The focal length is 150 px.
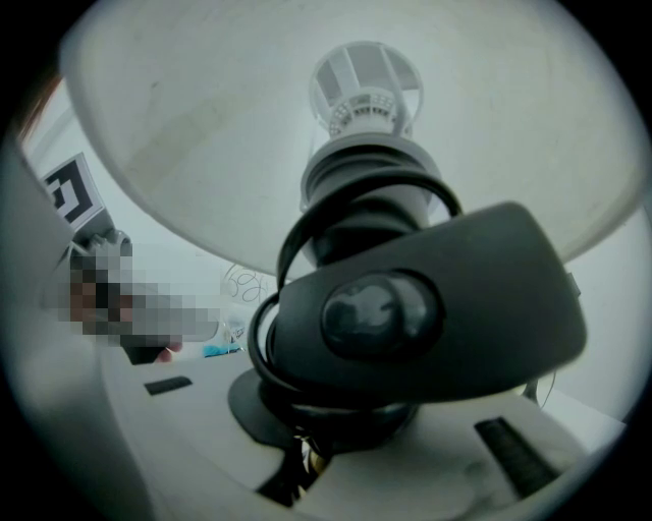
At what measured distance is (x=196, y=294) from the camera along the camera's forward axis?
1.469 feet

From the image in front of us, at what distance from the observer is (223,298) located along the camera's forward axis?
541mm

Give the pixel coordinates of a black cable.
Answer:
[256,343]

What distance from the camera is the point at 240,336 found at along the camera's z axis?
581 millimetres

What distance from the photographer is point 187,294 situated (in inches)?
16.60

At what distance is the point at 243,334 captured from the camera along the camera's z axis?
0.598m

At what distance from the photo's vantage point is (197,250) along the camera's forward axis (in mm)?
455

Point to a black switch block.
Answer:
[408,304]

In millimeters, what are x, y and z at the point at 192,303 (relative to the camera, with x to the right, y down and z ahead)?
(-478, 157, 431)

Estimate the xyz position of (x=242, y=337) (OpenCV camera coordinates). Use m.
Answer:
(-0.365, 0.338, 0.579)

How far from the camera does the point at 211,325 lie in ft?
1.600

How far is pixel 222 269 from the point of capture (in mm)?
542
